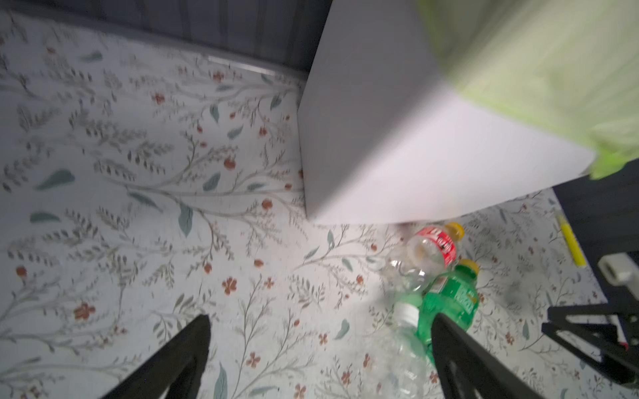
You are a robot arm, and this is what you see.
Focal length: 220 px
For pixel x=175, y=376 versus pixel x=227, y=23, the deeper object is pixel x=227, y=23.
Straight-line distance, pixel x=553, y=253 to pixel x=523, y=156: 52.5 cm.
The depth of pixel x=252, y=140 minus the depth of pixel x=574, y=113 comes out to 21.2 cm.
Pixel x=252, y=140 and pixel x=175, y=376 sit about 30.3 cm from each other.
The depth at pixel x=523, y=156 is 17.6 cm.
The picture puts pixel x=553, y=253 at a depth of 51.3 cm.
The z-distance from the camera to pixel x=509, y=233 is 48.1 cm.
